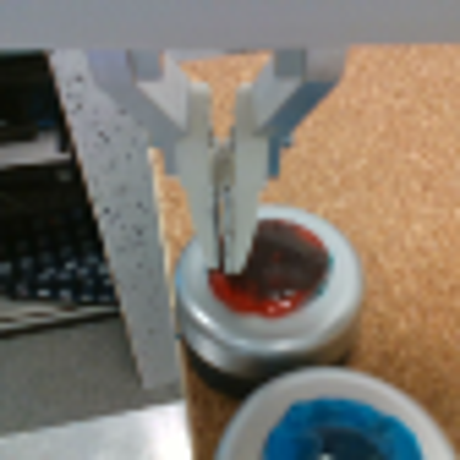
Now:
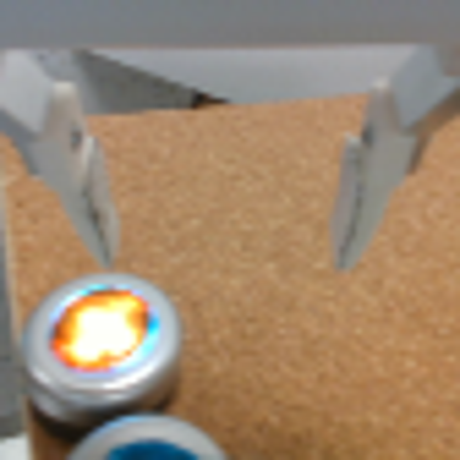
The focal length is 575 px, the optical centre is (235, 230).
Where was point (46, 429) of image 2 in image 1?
[208, 384]
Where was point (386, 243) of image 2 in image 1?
out of view
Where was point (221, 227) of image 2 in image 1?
[394, 166]
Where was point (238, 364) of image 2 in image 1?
[429, 321]
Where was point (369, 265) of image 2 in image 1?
out of view
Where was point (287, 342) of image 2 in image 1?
out of view
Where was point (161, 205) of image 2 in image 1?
[321, 144]
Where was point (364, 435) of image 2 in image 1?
out of view
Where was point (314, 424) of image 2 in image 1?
out of view
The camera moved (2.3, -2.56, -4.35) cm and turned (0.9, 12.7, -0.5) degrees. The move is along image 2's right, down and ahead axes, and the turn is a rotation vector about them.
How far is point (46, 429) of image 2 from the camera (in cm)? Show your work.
Match in image 1: (208, 384)
Lens distortion: small
Corrected for the turn = (208, 384) rotated by (-0.9, -12.7, 0.5) degrees = (75, 399)
Parallax in y = 399 − 429 = -30 px
Pixels from centre = 399 − 230 = 169 px
Depth = (focal length × move down − pixels from centre × move ahead) / parallax = (575 × (-2.56) − 169 × (-4.35)) / (-30) = (-1472 − (-735.15)) / (-30) = -736.85 / (-30) = 24.6 cm
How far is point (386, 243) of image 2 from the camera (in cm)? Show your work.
Match in image 1: out of view, so can't triangulate
Estimated depth ≈ 35.4 cm
